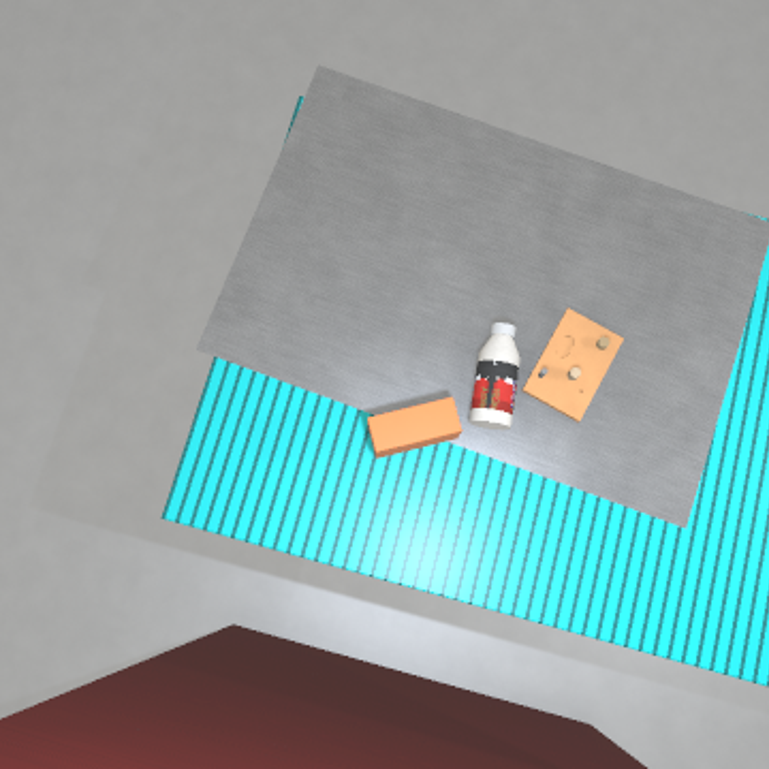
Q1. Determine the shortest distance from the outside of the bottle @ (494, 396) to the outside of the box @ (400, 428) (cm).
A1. approx. 1.5 centimeters

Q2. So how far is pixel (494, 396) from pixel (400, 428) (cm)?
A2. approx. 12.0 centimeters

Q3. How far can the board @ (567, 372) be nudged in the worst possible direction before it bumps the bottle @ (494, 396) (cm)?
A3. approx. 1.4 centimeters

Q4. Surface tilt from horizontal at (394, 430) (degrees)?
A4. approx. 0 deg

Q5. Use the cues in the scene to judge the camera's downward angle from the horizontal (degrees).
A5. approx. 78 deg

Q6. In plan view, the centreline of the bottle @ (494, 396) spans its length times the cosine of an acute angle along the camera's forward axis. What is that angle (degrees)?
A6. approx. 8 deg

